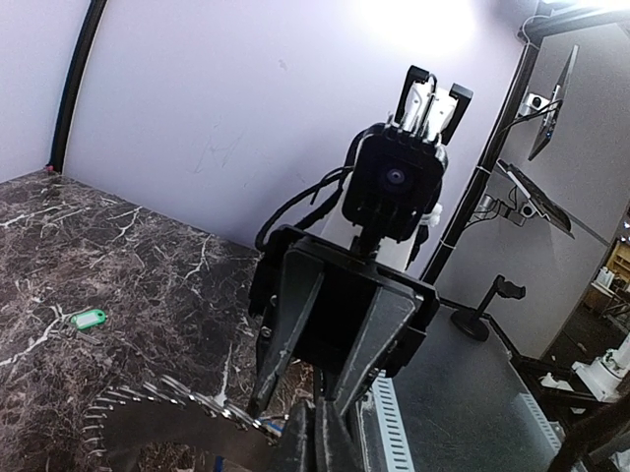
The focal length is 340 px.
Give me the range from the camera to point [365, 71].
Maybe 654 mm.
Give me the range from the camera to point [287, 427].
Maybe 77 mm.
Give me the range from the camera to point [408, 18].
Maybe 605 mm.
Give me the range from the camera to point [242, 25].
Maybe 623 mm.
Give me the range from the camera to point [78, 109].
Maybe 685 mm.
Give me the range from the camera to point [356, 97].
Maybe 676 mm.
